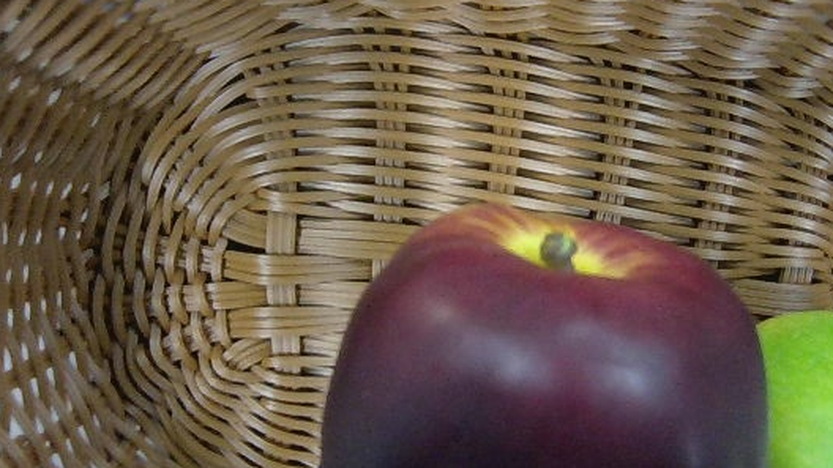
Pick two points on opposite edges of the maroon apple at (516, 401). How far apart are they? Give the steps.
Real span ≈ 8.0 cm
Endpoints: (327, 401), (765, 401)
Span in the image = 765 − 327 = 438 px
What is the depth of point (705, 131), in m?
0.229
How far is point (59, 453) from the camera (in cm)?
20.4
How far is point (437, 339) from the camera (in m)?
0.120
